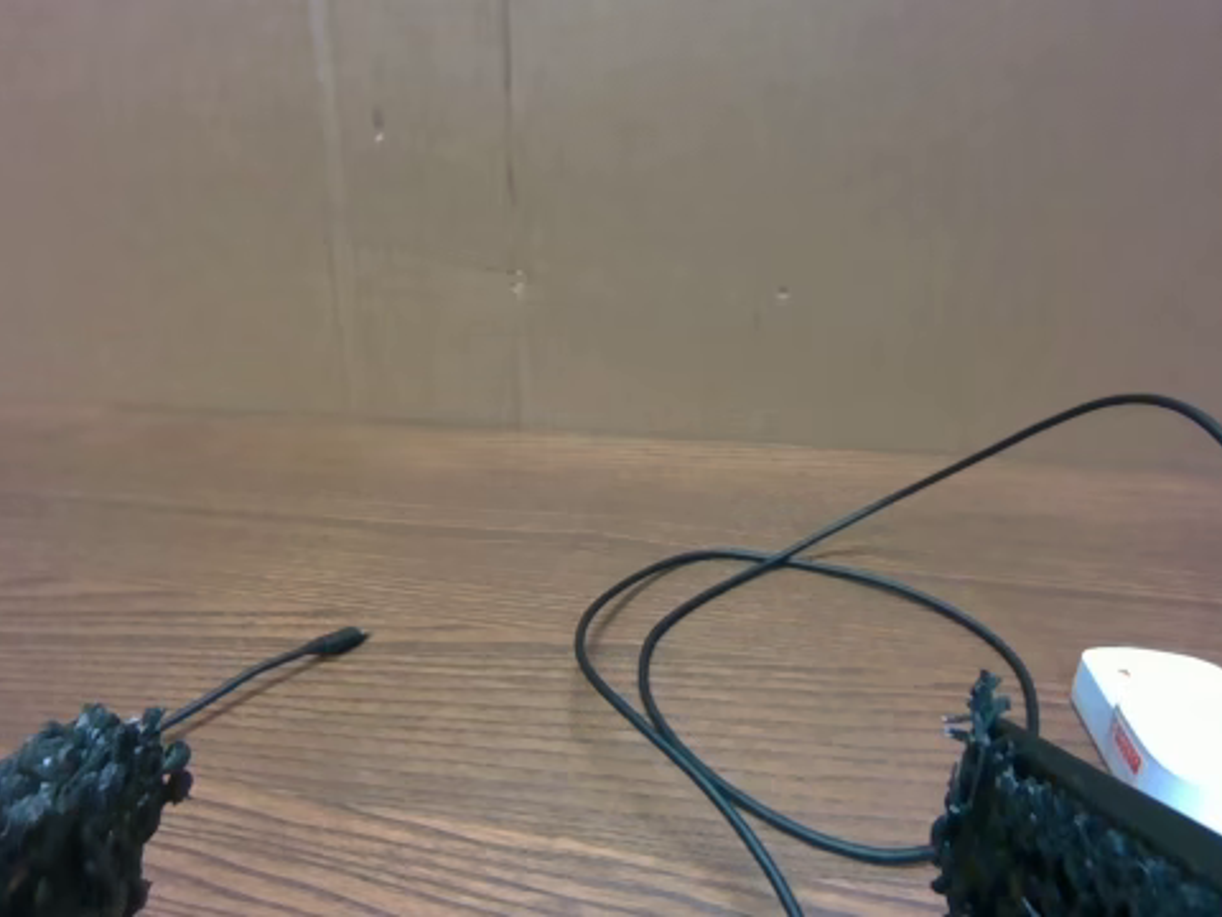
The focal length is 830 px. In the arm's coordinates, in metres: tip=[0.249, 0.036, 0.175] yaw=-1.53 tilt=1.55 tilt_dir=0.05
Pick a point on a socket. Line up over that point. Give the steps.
Socket: at (1218, 727)
Going straight down, the gripper lands: below the image
Offset right in the image ≈ 0.215 m
Offset up in the image ≈ 0.139 m
Image right, in the arm's axes = (cos(yaw), sin(yaw)) = (cos(-1.53), sin(-1.53)) = (0.041, -0.999)
Image up, in the arm's axes = (-sin(yaw), cos(yaw)) = (0.999, 0.041)
Move = offset right · image right + offset up · image up = 0.215 · (0.041, -0.999) + 0.139 · (0.999, 0.041) = (0.148, -0.209) m
New position = tip + move = (0.249, 0.036) + (0.148, -0.209) = (0.397, -0.173) m
Distance to move = √(0.148² + (-0.209)²) = 0.256 m
Lined up to begin with (within 0.02 m)? 0.256 ≥ 0.02, so no
